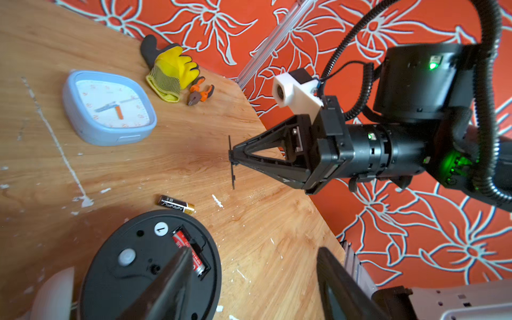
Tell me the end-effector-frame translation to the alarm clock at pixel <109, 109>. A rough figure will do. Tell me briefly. I'd say 20 cm left, 3 cm up and 17 cm forward.
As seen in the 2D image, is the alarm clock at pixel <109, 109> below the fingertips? No.
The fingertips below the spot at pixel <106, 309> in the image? No.
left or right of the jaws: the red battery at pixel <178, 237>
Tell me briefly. Left.
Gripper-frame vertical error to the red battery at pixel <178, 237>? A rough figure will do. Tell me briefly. Shift 7 cm down.
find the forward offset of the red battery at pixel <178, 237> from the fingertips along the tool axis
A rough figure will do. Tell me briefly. Approx. 7 cm.
